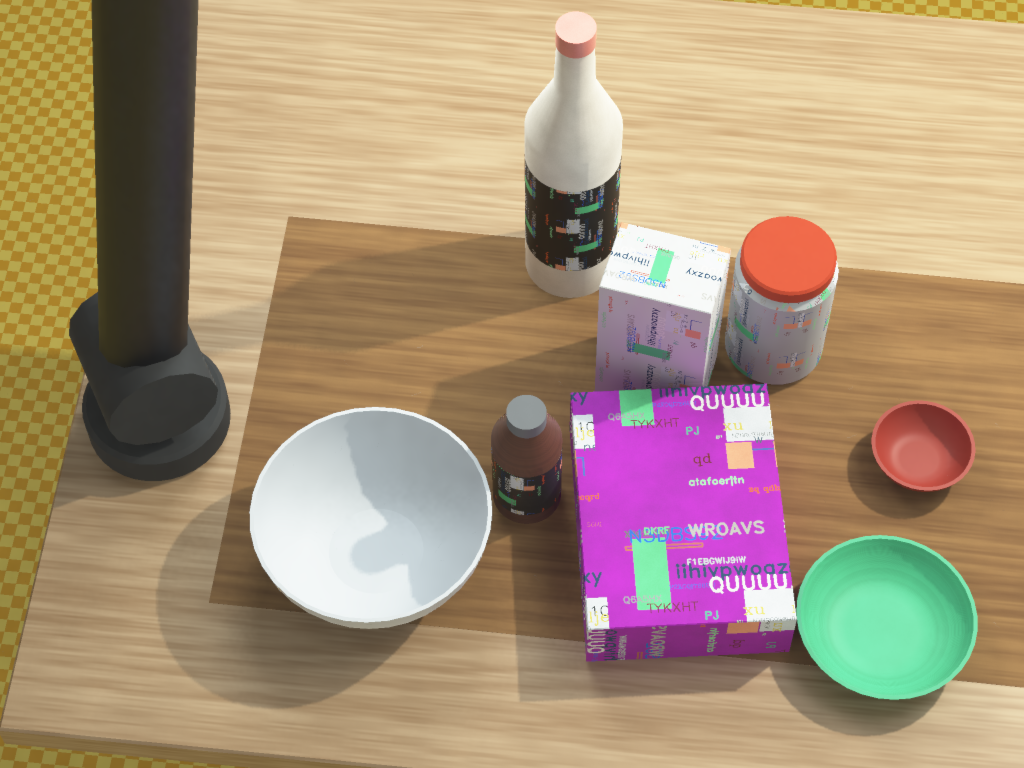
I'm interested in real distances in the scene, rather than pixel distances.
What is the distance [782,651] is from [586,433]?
0.224m

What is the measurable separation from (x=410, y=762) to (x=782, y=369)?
43.5cm

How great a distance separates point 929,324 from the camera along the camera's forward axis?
1848 millimetres

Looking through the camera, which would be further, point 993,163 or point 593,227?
point 993,163

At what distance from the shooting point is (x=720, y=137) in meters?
1.949

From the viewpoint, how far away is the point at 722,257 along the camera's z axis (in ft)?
5.558

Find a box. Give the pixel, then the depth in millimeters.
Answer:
[659, 311], 1686 millimeters

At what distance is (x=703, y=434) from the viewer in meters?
1.728

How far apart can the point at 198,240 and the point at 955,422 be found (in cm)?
64.8

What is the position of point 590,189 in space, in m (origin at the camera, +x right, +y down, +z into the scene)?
(0.061, -0.151, 1.737)

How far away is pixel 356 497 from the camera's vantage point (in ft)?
5.779

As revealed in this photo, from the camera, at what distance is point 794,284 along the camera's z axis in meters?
1.708

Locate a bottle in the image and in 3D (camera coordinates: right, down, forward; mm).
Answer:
[526,461], at (11, 58, 1676)

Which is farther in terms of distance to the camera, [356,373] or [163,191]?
[356,373]

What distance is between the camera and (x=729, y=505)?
1.696 m

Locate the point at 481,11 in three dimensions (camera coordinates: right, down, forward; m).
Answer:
(-0.028, -0.337, 2.025)

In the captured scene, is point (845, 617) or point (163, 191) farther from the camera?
point (845, 617)

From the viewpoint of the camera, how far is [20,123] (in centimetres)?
284.6

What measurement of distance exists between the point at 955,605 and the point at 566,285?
0.412 metres
